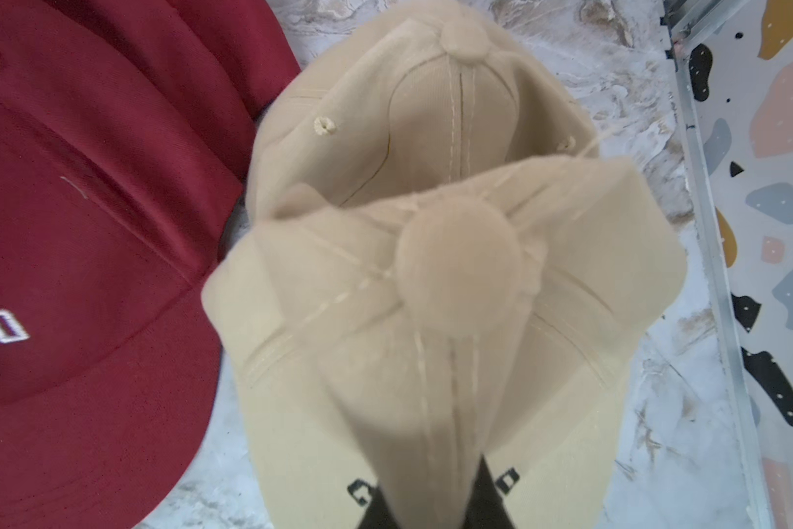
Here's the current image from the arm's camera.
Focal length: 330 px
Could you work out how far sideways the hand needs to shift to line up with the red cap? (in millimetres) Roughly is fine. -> left: 143
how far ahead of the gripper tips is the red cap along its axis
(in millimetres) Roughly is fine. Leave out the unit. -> 71
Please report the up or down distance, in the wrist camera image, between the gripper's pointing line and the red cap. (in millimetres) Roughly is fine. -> up: 41
